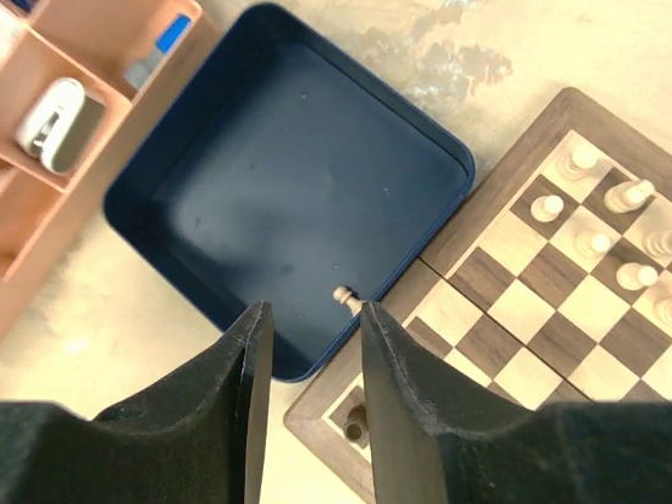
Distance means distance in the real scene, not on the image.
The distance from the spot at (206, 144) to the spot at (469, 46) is 20 centimetres.
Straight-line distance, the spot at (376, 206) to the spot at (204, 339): 16 centimetres.
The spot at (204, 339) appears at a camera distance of 39 centimetres.
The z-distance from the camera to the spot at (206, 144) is 39 centimetres.
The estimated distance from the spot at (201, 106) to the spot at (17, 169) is 13 centimetres.
